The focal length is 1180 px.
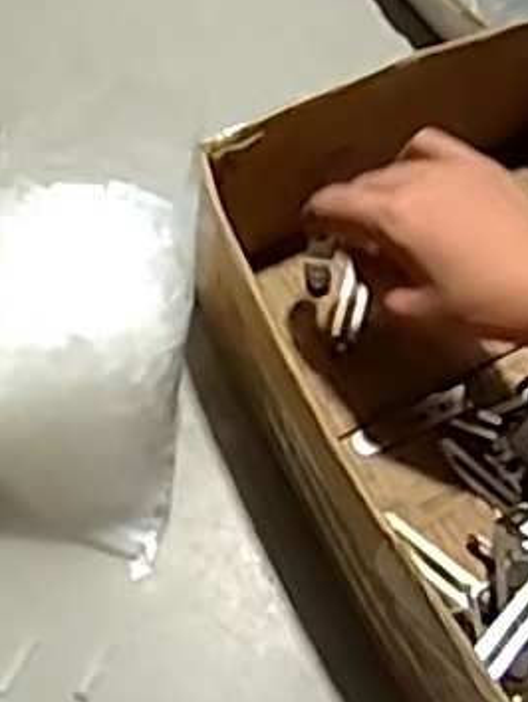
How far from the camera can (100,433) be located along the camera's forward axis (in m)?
0.563

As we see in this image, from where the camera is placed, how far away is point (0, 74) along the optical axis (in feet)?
2.459

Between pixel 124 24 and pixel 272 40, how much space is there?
102mm

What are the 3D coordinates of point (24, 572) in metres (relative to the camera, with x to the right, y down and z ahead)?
(-0.118, 0.108, 0.603)

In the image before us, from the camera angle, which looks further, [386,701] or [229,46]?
[229,46]

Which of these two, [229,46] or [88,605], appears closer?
[88,605]

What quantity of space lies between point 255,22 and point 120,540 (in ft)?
1.185

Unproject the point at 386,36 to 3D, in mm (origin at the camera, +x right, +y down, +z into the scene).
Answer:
(81, -209, 764)

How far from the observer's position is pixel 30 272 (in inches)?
22.69

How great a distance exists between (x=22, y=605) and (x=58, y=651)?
0.029m

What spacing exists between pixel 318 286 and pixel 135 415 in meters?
0.156

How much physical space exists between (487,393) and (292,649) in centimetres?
18.0

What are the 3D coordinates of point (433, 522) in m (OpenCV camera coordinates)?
(0.086, 0.085, 0.612)

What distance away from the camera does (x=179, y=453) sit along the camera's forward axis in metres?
0.634

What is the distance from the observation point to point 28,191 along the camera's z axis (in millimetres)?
611

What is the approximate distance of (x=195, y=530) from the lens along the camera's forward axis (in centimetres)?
61.4

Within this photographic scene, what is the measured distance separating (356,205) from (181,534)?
0.629 feet

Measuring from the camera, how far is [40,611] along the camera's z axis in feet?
1.949

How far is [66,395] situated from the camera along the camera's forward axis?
0.551 metres

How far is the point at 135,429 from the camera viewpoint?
0.577m
